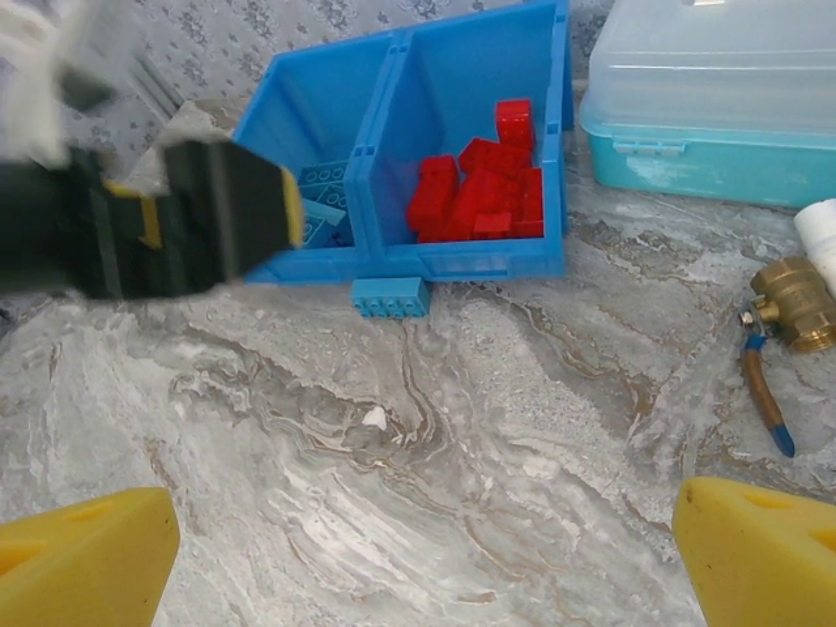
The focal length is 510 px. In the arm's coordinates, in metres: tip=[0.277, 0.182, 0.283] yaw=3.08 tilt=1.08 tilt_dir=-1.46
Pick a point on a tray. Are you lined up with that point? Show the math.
Tray: pixel (497, 256)
Where the gripper would land, going straight down: (564, 619)
Gap right in the picture ~ -0.004 m
Gap up in the picture ~ 0.233 m
Picture right, in the arm's axes = (cos(yaw), sin(yaw)) = (cos(3.08), sin(3.08)) = (-0.998, 0.062)
Picture up, in the arm's axes = (-sin(yaw), cos(yaw)) = (-0.062, -0.998)
Move = gap right * picture right + gap up * picture up = -0.004 * (-0.998, 0.062) + 0.233 * (-0.062, -0.998) = (-0.010, -0.233) m
Target = tip + move = (0.277, 0.182) + (-0.010, -0.233) = (0.267, -0.051) m
Distance to move = sqrt((-0.010)**2 + (-0.233)**2) = 0.233 m
Lined up (within 0.02 m)? 0.233 >= 0.02, so no
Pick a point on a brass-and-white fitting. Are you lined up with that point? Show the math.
Brass-and-white fitting: pixel (790, 307)
Where the gripper would land, going straight down: (564, 619)
Gap right in the picture ~ 0.174 m
Gap up in the picture ~ 0.164 m
Picture right, in the arm's axes = (cos(yaw), sin(yaw)) = (cos(3.08), sin(3.08)) = (-0.998, 0.062)
Picture up, in the arm's axes = (-sin(yaw), cos(yaw)) = (-0.062, -0.998)
Move = gap right * picture right + gap up * picture up = 0.174 * (-0.998, 0.062) + 0.164 * (-0.062, -0.998) = (-0.184, -0.153) m
Target = tip + move = (0.277, 0.182) + (-0.184, -0.153) = (0.093, 0.029) m
Distance to move = sqrt((-0.184)**2 + (-0.153)**2) = 0.239 m
Lined up (within 0.02 m)? 0.239 >= 0.02, so no
